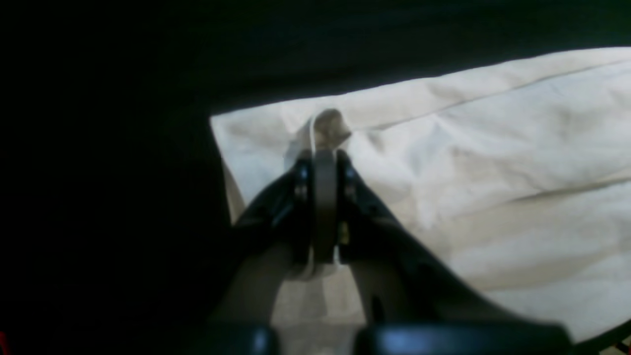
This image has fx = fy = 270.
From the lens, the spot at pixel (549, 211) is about 156 mm away.
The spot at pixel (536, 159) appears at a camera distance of 149 mm.
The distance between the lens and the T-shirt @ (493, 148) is 149 mm.
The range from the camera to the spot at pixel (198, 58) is 154 mm.
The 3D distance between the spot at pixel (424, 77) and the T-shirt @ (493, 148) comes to 55 mm.
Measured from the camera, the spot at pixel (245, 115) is 152 mm away.
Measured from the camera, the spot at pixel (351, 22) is 151 mm away.
